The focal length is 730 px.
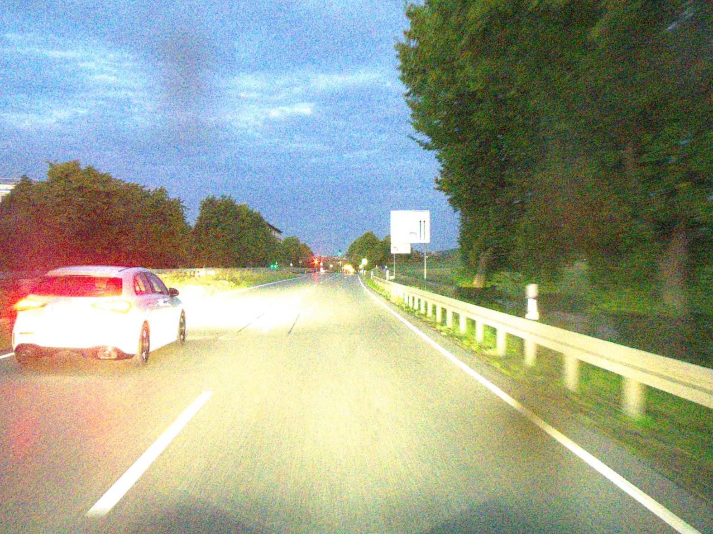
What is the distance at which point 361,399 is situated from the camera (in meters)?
8.38

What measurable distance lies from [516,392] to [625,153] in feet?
22.6

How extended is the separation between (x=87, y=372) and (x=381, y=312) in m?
14.5

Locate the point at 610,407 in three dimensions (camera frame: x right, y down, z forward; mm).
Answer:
(2937, 1552, 8551)

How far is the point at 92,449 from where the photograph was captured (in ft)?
19.3

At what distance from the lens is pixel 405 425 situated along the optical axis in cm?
696

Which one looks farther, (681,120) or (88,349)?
(681,120)

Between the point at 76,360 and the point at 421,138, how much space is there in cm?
2199

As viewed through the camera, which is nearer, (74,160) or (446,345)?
(446,345)

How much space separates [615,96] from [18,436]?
10.00m

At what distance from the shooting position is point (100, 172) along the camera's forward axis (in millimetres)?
62154

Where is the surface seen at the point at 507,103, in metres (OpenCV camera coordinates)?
(4.39, -4.55, 21.42)

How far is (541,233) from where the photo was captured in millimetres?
21992

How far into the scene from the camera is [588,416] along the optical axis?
744 centimetres

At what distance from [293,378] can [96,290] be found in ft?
9.02

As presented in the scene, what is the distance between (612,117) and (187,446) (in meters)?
9.53

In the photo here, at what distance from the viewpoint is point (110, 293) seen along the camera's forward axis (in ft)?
31.0

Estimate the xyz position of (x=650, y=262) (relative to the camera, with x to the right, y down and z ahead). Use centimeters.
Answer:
(510, -8, 1281)

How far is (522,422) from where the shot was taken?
7.19m

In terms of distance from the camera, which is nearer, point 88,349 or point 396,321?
point 88,349

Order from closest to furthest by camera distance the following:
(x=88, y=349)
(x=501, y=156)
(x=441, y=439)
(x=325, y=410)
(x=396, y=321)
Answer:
1. (x=441, y=439)
2. (x=325, y=410)
3. (x=88, y=349)
4. (x=396, y=321)
5. (x=501, y=156)

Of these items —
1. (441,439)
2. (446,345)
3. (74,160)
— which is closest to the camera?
(441,439)

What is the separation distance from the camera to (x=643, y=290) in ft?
42.8
